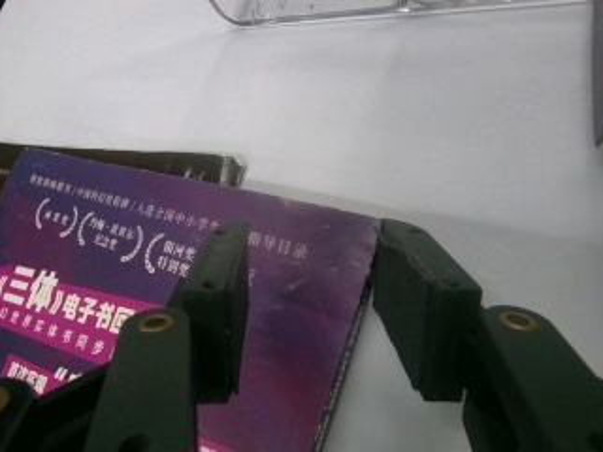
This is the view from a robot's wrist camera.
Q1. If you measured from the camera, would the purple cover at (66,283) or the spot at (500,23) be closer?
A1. spot at (500,23)

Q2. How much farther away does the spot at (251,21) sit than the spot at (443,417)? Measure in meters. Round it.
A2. 0.08

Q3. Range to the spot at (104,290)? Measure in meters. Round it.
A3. 0.14

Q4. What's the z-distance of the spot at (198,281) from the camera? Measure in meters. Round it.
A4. 0.07

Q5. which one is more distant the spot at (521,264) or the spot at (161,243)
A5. spot at (161,243)

